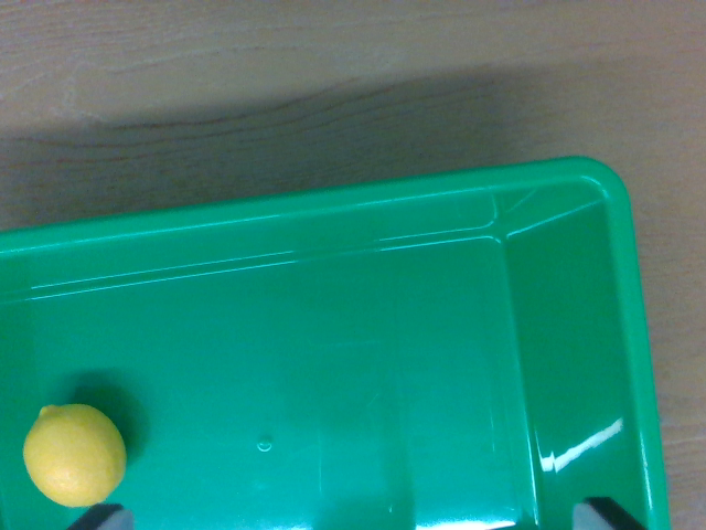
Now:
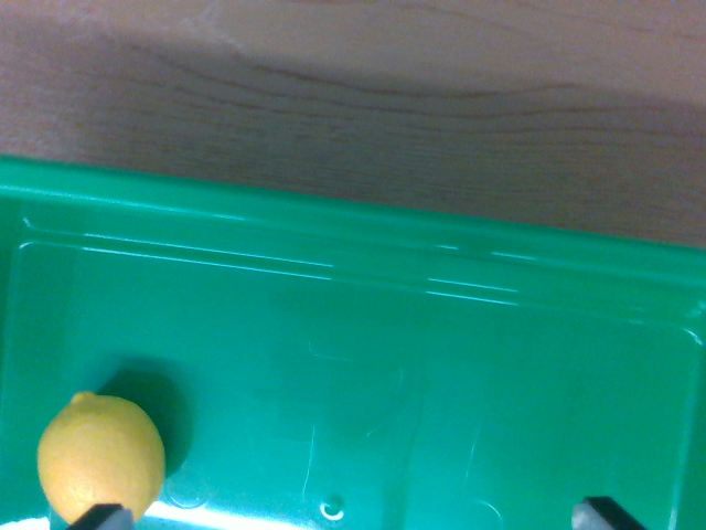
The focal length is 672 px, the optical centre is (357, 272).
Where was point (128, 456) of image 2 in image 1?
[90, 440]
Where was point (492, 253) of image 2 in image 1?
[271, 217]
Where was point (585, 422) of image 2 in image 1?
[436, 326]
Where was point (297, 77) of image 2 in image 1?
[147, 128]
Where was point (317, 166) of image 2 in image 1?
[181, 190]
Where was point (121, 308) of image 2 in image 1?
[62, 338]
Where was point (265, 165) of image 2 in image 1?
[141, 200]
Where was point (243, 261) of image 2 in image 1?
[144, 277]
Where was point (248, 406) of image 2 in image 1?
[180, 386]
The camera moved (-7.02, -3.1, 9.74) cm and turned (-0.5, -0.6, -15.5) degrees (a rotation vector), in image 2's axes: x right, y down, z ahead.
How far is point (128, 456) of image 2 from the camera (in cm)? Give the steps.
In image 1: (90, 440)
Lens distortion: small
Without the rotation = (90, 440) rotated by (0.5, 0.6, 15.5) degrees = (64, 357)
Shift in y = 357 − 456 = -99 px
Pixels from centre = 357 − 272 = 85 px
Depth = (focal length × move down − pixels from centre × move ahead) ÷ shift = (672 × (-3.1) − 85 × 9.74) ÷ (-99) = (-2083.2 − 827.9) ÷ (-99) = -2911.1 ÷ (-99) = 29.4 cm
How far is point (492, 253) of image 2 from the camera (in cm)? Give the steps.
In image 1: (271, 217)
Lens distortion: small
Without the rotation = (271, 217) rotated by (0.5, 0.6, 15.5) degrees = (297, 191)
Shift in x = 297 − 492 = -195 px
Pixels from centre = 297 − 357 = -60 px
Depth = (focal length × move right − pixels from centre × move ahead) ÷ shift = (672 × (-7.02) − (-60) × 9.74) ÷ (-195) = (-4717.44 − (-584.4)) ÷ (-195) = -4133.04 ÷ (-195) = 21.2 cm
